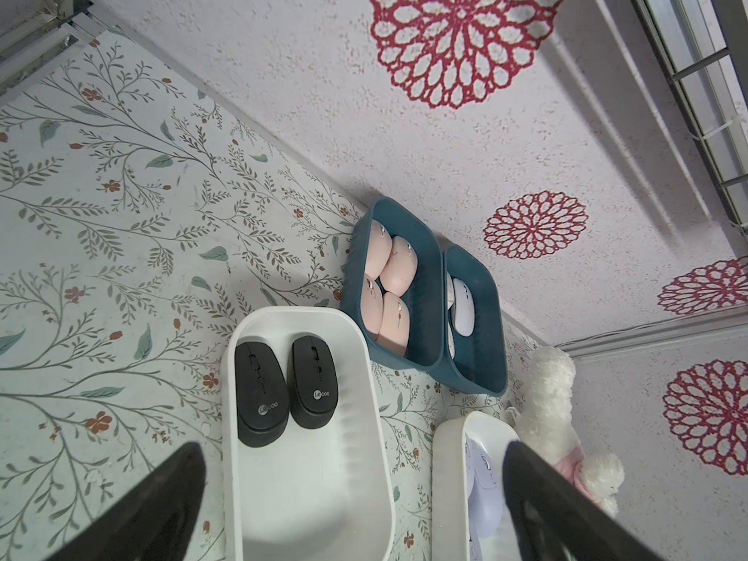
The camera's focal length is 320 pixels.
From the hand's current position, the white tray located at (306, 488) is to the left.
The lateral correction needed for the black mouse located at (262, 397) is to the left.
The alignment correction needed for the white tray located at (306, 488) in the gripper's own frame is 55 mm to the left and 252 mm down.
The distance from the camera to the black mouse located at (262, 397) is 311 mm.
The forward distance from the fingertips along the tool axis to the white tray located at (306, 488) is 144 mm.
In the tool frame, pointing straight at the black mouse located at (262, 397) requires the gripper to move down.
